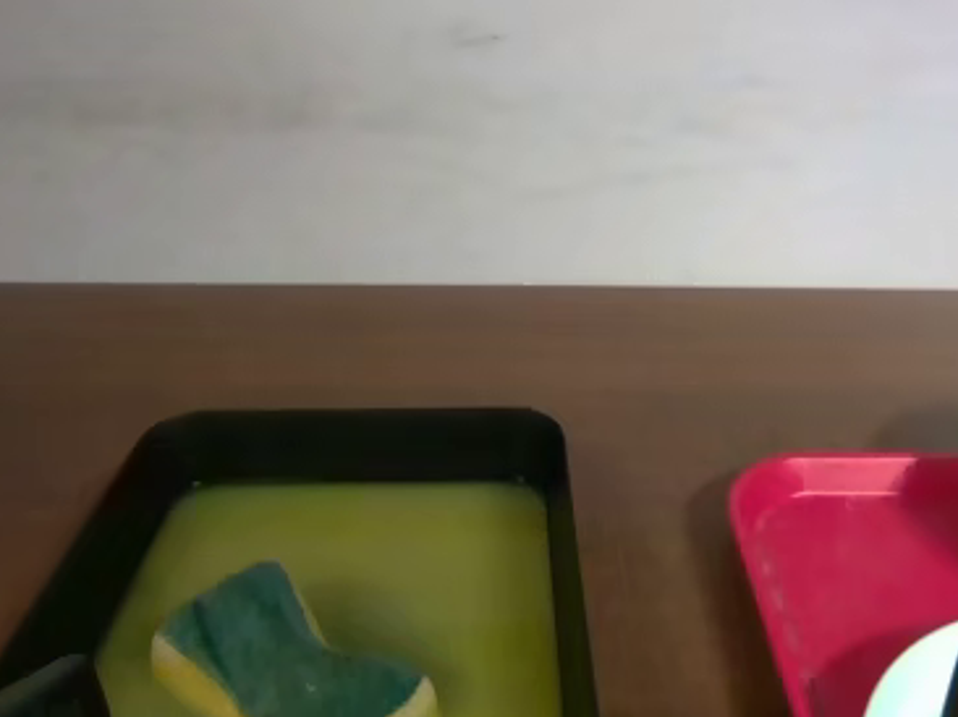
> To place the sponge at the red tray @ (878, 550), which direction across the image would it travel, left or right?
right
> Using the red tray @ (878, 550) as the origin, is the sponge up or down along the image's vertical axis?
down
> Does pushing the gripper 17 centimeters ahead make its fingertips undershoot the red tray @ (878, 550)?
Yep.
